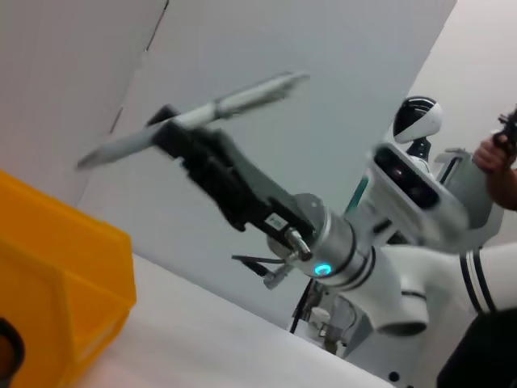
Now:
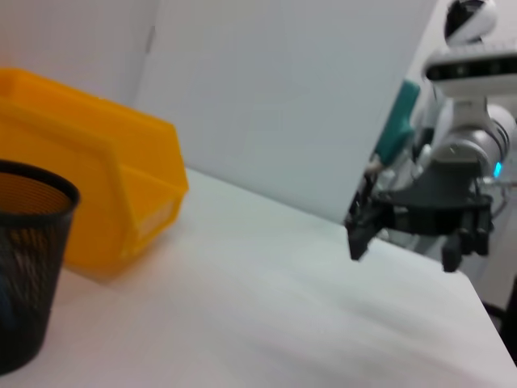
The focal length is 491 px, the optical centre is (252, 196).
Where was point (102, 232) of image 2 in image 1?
[40, 361]
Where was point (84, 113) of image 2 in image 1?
[38, 216]
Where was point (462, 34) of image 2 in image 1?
[409, 133]
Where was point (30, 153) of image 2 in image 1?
out of view
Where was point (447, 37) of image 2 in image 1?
[396, 135]
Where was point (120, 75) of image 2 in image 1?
[80, 159]
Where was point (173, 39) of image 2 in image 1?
[138, 129]
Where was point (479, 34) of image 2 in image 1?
[425, 135]
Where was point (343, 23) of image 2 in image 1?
[304, 136]
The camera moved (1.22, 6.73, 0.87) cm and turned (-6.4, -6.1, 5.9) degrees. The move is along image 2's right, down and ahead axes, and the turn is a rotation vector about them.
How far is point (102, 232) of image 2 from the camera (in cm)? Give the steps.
Same point in image 1: (40, 361)
Lens distortion: small
Corrected for the turn = (40, 361) rotated by (6.4, 6.1, -5.9) degrees = (119, 314)
Disparity in y = 314 − 232 = 82 px
Pixels from centre = 314 − 196 = 118 px
Depth = (focal length × move down − pixels from centre × move ahead) ÷ disparity = (491 × 6.73 − 118 × 0.87) ÷ 82 = (3304.43 − 102.66) ÷ 82 = 3201.77 ÷ 82 = 39.0 cm
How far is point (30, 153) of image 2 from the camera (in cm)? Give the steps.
Same point in image 1: out of view, so can't triangulate
Estimated depth ≈ 39.4 cm
